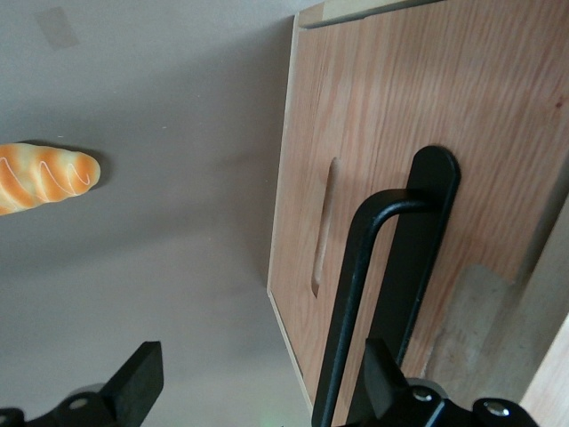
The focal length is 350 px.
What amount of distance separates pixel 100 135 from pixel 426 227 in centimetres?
32.6

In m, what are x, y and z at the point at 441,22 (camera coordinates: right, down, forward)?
(0.067, -0.085, 0.149)

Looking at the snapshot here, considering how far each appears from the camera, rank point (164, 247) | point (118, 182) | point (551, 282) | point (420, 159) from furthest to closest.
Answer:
point (164, 247), point (118, 182), point (420, 159), point (551, 282)

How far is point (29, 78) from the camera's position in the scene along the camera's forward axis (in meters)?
0.311

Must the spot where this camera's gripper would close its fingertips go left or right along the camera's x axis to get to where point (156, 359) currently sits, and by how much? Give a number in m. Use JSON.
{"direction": "left", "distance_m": 0.041}

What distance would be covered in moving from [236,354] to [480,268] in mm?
447

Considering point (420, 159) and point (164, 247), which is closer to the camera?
point (420, 159)

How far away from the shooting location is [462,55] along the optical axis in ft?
0.451

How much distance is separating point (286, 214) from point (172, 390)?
0.334 m

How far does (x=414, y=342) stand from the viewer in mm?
168

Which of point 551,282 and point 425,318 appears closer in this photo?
point 551,282

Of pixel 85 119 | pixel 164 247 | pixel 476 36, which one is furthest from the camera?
pixel 164 247

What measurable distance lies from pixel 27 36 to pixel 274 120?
0.764 ft

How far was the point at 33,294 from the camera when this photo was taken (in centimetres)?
39.3

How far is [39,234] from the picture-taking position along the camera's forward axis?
1.207 ft

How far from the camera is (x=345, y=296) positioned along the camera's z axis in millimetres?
163

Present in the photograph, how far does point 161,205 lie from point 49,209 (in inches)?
4.41

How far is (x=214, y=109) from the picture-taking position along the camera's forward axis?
363 millimetres

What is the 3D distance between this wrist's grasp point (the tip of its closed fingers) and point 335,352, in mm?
42

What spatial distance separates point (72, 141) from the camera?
0.340 metres

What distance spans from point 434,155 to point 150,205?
322 millimetres

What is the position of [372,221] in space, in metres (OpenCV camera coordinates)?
(0.036, 0.001, 0.145)

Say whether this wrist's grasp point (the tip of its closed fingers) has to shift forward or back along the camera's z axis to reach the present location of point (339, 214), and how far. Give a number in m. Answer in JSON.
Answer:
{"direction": "forward", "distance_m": 0.088}

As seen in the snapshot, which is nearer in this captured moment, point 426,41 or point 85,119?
point 426,41

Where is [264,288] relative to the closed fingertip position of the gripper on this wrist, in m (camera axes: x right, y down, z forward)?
(-0.019, 0.044, 0.311)

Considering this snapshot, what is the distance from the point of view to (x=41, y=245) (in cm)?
37.3

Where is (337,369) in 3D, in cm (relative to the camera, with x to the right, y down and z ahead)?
(2.6, 7.8, 17.9)
